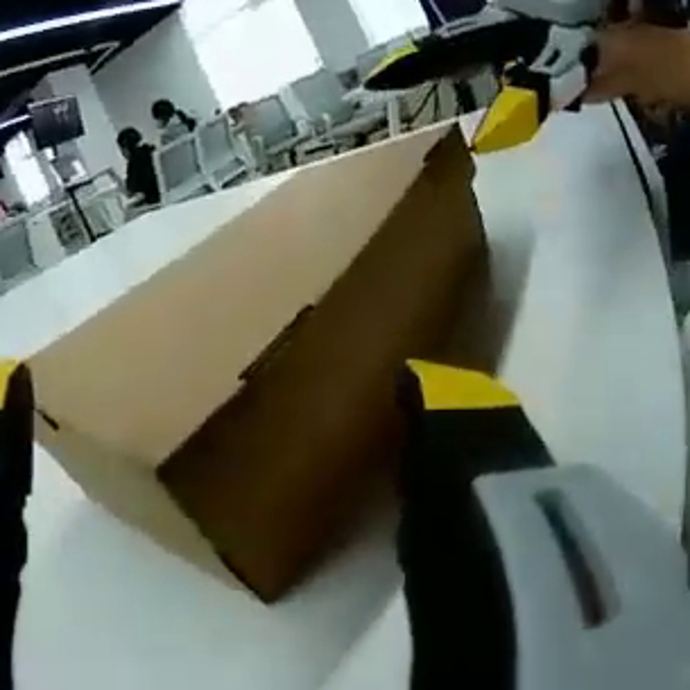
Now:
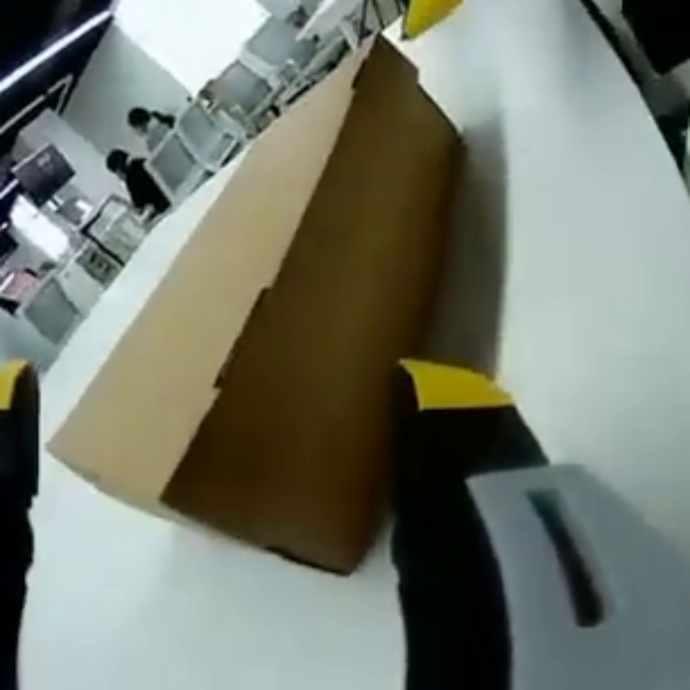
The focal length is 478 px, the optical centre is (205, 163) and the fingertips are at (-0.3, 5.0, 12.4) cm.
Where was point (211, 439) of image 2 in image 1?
[218, 429]
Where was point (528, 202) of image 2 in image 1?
[532, 334]
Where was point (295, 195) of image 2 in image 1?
[348, 233]
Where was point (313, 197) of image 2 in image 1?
[367, 243]
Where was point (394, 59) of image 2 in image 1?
[463, 154]
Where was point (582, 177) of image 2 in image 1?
[592, 326]
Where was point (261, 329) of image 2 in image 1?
[293, 340]
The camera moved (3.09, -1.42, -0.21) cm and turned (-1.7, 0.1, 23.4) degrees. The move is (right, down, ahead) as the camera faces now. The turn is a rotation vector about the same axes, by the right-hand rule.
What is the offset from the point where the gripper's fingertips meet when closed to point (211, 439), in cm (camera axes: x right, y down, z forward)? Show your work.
Same point in image 1: (218, 429)
Lens distortion: too large to triangulate
Depth ≈ 12.9 cm
Right of the camera ≈ 0.2 cm
Down from the camera ≈ 8.5 cm
Offset = (right, down, depth) - fingertips = (0.2, 8.5, 12.9) - (-0.3, 5.0, 12.4) = (0.5, 3.5, 0.5) cm
Between the fingers? no
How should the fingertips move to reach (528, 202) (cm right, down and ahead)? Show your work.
Same point in image 1: (532, 334)
Lens distortion: too large to triangulate
Depth ≈ 20.8 cm
Right of the camera ≈ 16.9 cm
Down from the camera ≈ 2.1 cm
Offset = (right, down, depth) - fingertips = (16.9, 2.1, 20.8) - (-0.3, 5.0, 12.4) = (17.2, -2.9, 8.4) cm
Between the fingers? no
